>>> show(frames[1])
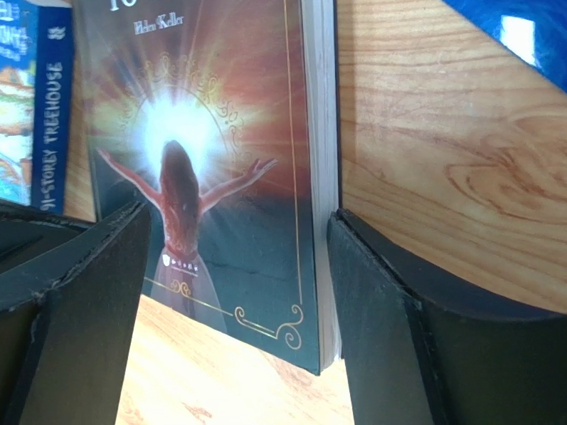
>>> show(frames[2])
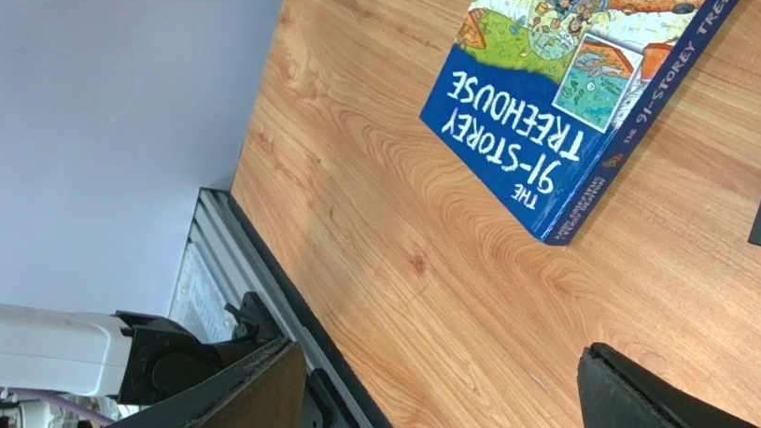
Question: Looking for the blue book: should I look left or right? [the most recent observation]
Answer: right

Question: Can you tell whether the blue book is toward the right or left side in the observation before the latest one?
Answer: left

